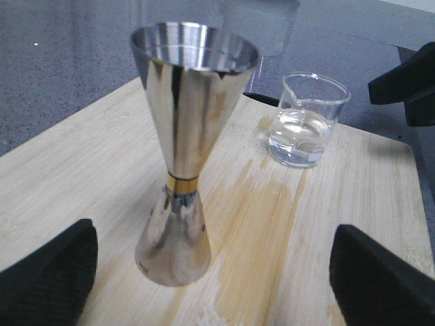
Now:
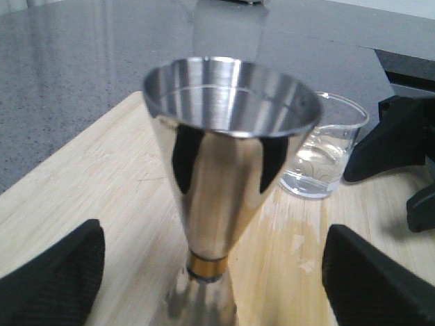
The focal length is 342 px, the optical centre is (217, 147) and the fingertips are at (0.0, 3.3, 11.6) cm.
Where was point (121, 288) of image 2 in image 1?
[121, 213]
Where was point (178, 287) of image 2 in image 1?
[159, 202]
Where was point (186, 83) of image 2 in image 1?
[165, 41]
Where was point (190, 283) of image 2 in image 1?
[167, 199]
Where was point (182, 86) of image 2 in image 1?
[162, 44]
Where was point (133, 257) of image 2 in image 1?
[134, 192]
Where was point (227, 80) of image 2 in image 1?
[196, 42]
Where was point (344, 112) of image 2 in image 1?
[328, 90]
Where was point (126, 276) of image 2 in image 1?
[127, 204]
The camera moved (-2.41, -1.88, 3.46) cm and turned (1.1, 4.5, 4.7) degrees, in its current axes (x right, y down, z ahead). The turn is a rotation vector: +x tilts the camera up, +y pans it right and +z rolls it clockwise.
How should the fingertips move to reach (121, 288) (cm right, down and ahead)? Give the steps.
Same point in image 1: (121, 213)
Lens distortion: small
Corrected for the turn = (121, 213) rotated by (-1.1, -4.5, -4.7) degrees = (97, 231)
Parallax in y = 231 - 288 = -57 px
Pixels from centre = 231 - 147 = 84 px
Depth = (focal length * move down - pixels from centre * move ahead) / parallax = (342 * (-1.88) - 84 * 3.46) / (-57) = (-642.96 - 290.64) / (-57) = -933.6 / (-57) = 16.4 cm
Right of the camera = (x - centre x) * depth / focal length = (121 - 217) * 16.4 / 342 = -4.6 cm
Down from the camera = (y - centre y) * depth / focal length = (288 - 147) * 16.4 / 342 = 6.8 cm
From the fingertips = (right, down, depth) - fingertips = (-4.6, 6.8, 16.4) - (0.0, 3.3, 11.6) = (-4.6, 3.5, 4.8) cm
Between the fingers? no
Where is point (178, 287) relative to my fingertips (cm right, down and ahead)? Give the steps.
Same point in image 1: (159, 202)
Lens distortion: small
Corrected for the turn = (159, 202) rotated by (-1.1, -4.5, -4.7) degrees = (136, 215)
Parallax in y = 215 - 287 = -72 px
Pixels from centre = 215 - 147 = 68 px
Depth = (focal length * move down - pixels from centre * move ahead) / parallax = (342 * (-1.88) - 68 * 3.46) / (-72) = (-642.96 - 235.28) / (-72) = -878.24 / (-72) = 12.2 cm
Right of the camera = (x - centre x) * depth / focal length = (178 - 217) * 12.2 / 342 = -1.4 cm
Down from the camera = (y - centre y) * depth / focal length = (287 - 147) * 12.2 / 342 = 5.0 cm
From the fingertips = (right, down, depth) - fingertips = (-1.4, 5.0, 12.2) - (0.0, 3.3, 11.6) = (-1.4, 1.7, 0.6) cm
Between the fingers? maybe
